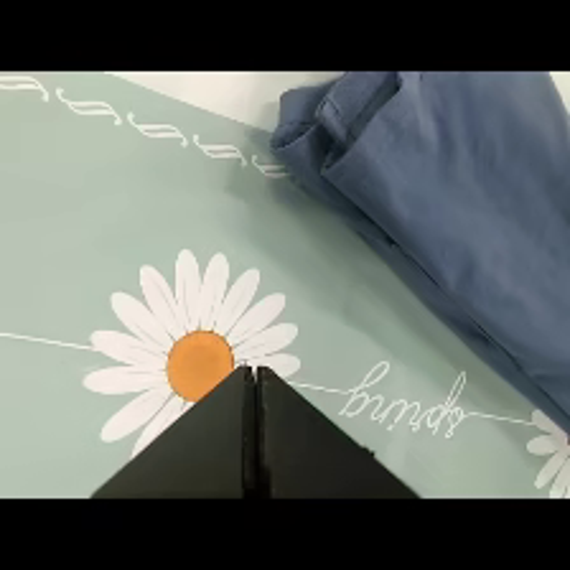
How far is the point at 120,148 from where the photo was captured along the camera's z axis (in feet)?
0.985

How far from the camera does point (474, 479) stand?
404 mm

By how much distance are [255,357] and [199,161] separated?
0.356 feet

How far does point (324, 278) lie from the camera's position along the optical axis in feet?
1.155

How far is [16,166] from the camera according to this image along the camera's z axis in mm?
280

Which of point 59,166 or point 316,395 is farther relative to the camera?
point 316,395

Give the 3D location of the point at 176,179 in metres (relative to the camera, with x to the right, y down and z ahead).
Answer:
(-0.045, -0.059, 0.313)

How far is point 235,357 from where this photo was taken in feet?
1.077

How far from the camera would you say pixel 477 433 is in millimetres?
405

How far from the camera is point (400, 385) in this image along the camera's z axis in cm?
37.7

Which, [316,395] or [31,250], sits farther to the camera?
[316,395]

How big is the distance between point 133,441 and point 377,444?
0.490ft

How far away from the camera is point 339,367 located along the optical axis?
0.357 metres

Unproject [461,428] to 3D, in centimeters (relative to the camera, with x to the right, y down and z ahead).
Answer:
(12.8, 8.8, 39.9)

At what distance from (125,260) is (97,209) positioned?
2.8cm

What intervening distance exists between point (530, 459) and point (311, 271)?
0.717 ft

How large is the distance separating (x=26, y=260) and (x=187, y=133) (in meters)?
0.102

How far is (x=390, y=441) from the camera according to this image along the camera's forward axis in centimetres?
37.4

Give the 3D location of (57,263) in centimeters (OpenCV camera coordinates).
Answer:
(-9.8, -1.5, 28.8)

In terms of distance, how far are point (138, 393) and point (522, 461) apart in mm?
277
